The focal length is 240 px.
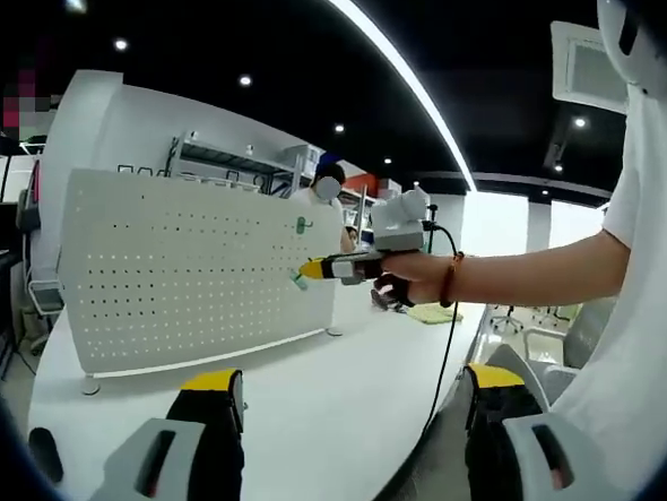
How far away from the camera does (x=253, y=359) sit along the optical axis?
0.50m

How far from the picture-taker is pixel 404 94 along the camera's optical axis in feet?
8.49

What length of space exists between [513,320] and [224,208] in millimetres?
4330

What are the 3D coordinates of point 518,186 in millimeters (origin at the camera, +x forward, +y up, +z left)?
(4256, 1584, -4319)

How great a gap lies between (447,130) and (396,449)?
3.33 meters

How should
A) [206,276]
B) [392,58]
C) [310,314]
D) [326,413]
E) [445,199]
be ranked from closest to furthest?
[326,413] → [206,276] → [310,314] → [392,58] → [445,199]

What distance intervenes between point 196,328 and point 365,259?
379 mm

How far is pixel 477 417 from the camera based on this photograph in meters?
0.06

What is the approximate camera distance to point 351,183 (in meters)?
4.88

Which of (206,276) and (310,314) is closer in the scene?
(206,276)

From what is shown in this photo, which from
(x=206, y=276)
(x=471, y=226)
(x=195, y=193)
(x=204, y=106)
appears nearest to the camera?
(x=195, y=193)

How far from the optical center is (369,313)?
37.66 inches

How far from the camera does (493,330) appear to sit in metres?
2.94

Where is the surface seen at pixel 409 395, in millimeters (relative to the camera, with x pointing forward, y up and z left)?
(404, -294, -151)

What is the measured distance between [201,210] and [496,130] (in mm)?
4029

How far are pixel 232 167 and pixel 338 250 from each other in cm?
268.1

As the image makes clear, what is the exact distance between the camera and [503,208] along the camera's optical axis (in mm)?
4702

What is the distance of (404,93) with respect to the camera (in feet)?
8.41

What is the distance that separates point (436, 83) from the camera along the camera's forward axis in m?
2.13

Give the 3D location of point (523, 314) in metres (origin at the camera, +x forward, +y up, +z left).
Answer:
(3.475, -1.247, -3.728)

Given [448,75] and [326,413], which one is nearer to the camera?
[326,413]

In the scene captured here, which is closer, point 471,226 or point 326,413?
point 326,413

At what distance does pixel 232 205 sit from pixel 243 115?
3.16m
